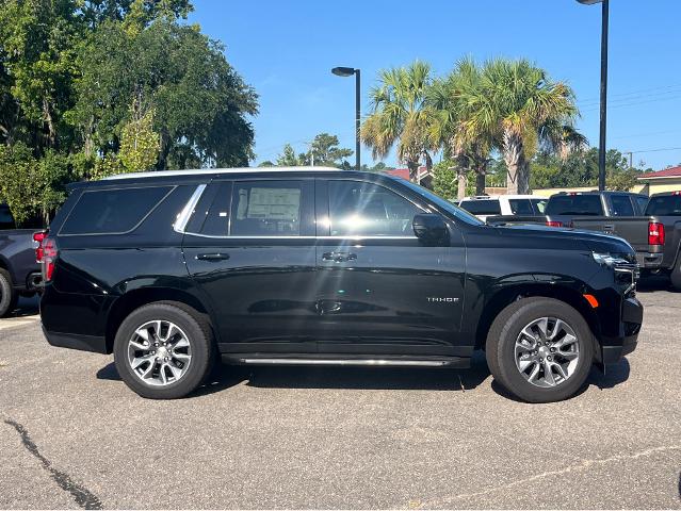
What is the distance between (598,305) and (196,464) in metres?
3.28

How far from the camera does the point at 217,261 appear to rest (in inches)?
211

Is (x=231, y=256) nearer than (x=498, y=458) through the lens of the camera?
No

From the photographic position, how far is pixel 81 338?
18.4 feet

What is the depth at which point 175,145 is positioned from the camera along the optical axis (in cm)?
2681

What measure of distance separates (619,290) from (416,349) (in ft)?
5.57

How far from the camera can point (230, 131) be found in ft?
90.3

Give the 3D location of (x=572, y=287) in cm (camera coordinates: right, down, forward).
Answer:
(185, 26, 515)

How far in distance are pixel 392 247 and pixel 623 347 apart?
2.04 meters

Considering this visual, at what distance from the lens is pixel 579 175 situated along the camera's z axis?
66.2 meters

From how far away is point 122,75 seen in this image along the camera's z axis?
2394 cm

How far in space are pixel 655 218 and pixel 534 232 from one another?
250 inches

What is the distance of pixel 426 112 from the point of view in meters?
23.6

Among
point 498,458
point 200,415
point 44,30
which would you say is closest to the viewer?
point 498,458

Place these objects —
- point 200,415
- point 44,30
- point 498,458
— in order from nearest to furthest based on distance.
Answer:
point 498,458 → point 200,415 → point 44,30

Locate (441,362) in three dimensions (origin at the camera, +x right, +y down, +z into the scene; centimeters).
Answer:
(82, 87, 523)

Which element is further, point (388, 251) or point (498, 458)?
point (388, 251)

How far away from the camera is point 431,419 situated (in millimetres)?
4879

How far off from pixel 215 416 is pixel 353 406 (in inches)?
43.1

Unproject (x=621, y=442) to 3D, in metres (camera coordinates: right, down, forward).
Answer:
(1.89, 1.26, 4.36)

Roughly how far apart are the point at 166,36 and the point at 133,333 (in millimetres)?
21807

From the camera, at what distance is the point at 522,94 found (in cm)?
2069

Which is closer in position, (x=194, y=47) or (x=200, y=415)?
(x=200, y=415)
